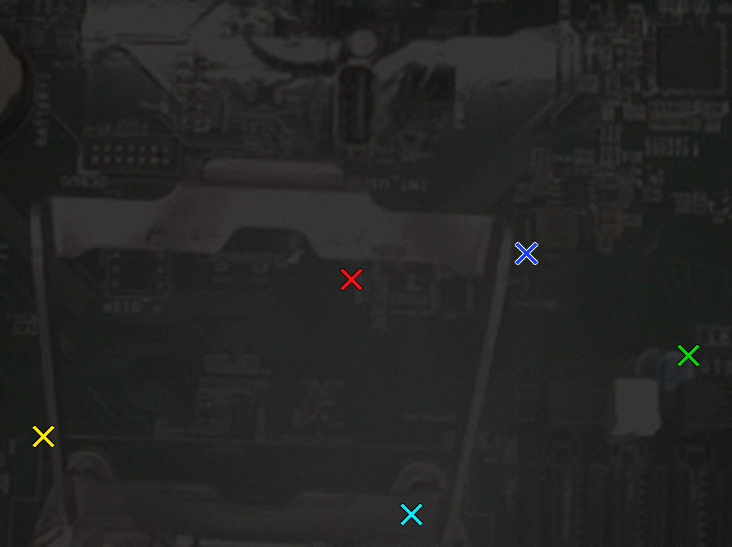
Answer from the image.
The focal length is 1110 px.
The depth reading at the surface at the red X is 18.8 centimeters.
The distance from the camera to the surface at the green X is 19.1 centimeters.
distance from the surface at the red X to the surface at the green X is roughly 5.7 centimeters
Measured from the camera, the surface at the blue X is 19.2 centimeters away.
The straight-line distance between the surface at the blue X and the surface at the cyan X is 4.8 centimeters.
